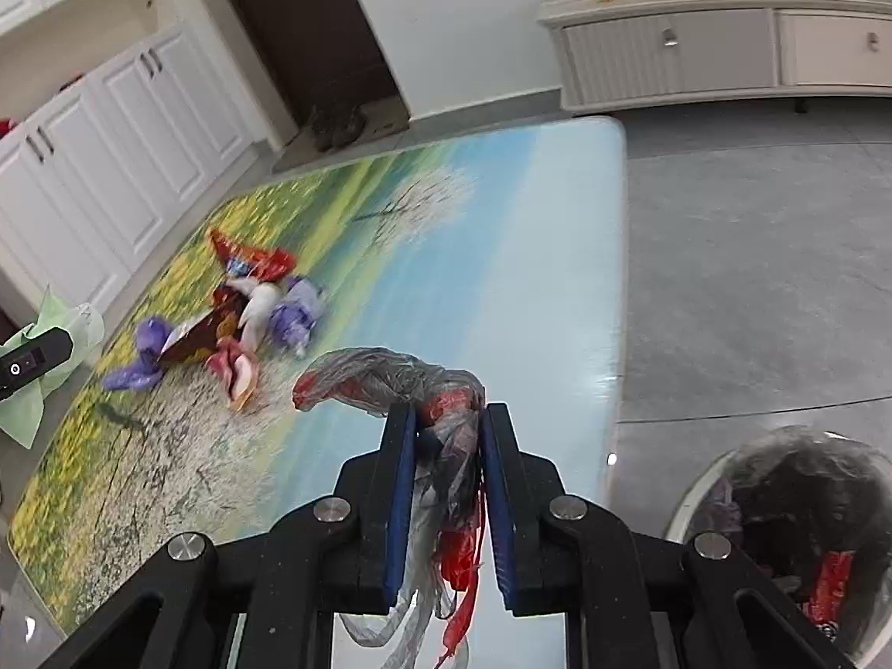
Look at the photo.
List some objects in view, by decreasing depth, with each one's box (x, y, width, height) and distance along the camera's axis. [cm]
dark shoe: [333, 107, 34, 42], 199.0 cm
white cabinet: [147, 25, 101, 148], 194.9 cm
white cabinet: [89, 46, 121, 167], 167.1 cm
white cabinet: [29, 80, 145, 190], 140.5 cm
red plastic wrapper: [208, 228, 88, 55], 40.9 cm

